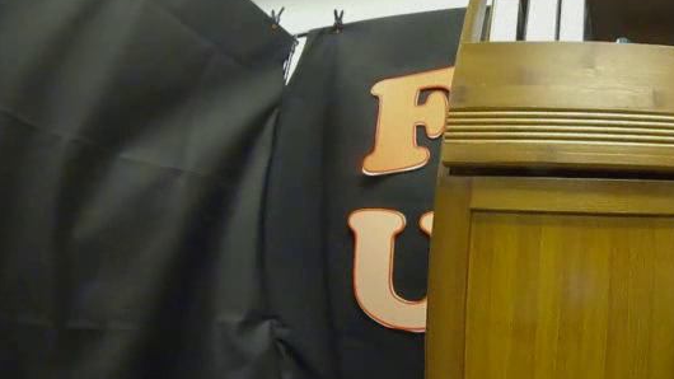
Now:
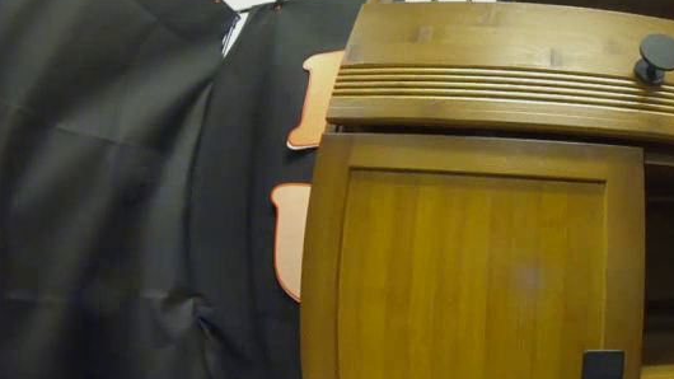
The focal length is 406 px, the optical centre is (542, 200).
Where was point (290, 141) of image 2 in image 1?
[365, 168]
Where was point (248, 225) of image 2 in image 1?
[324, 249]
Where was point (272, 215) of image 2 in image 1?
[350, 240]
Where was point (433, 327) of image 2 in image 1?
[556, 355]
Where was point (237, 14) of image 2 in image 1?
[294, 39]
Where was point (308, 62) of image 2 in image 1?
[376, 88]
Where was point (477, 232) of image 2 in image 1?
[598, 267]
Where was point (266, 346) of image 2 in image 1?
[340, 363]
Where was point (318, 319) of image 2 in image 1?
[445, 350]
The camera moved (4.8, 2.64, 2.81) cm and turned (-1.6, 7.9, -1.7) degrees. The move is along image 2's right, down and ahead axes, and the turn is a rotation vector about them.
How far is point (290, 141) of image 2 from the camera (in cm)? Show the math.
In image 1: (365, 168)
Lens distortion: too large to triangulate
Depth by eye ≈ 84.8 cm
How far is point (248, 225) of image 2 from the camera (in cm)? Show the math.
In image 1: (324, 249)
Lens distortion: too large to triangulate
Depth by eye ≈ 81.8 cm
